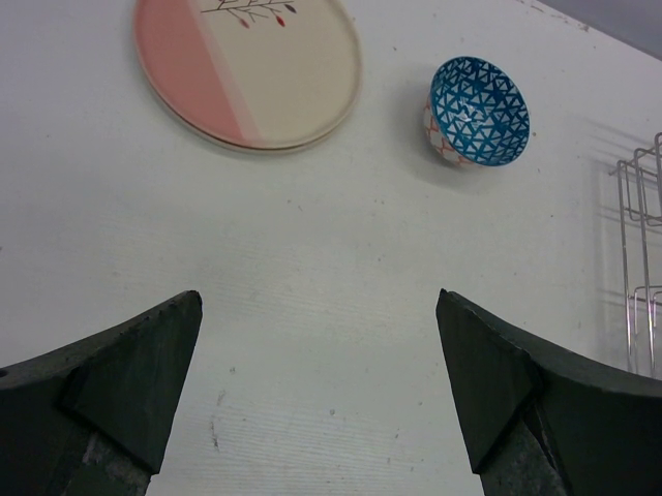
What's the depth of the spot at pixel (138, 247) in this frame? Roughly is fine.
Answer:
~32 cm
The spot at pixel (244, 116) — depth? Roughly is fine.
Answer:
~37 cm
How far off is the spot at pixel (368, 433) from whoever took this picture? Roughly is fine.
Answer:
~35 cm
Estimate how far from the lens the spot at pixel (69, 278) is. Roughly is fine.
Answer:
~30 cm
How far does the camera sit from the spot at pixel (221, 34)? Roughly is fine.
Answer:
~38 cm
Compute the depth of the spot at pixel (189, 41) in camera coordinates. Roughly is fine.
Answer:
~37 cm
